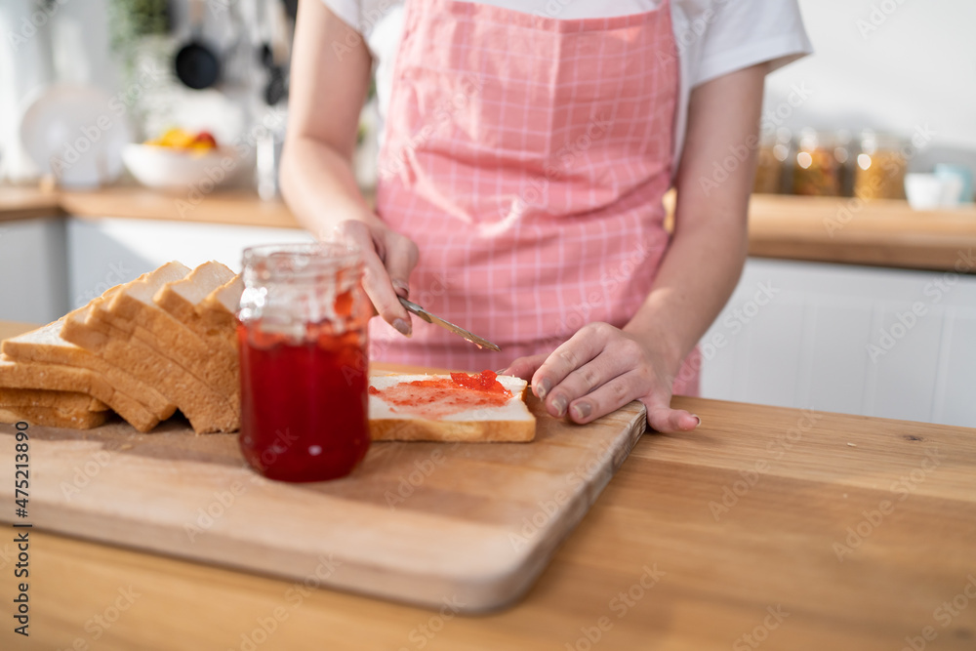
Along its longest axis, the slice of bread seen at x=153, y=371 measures 14.6 cm.
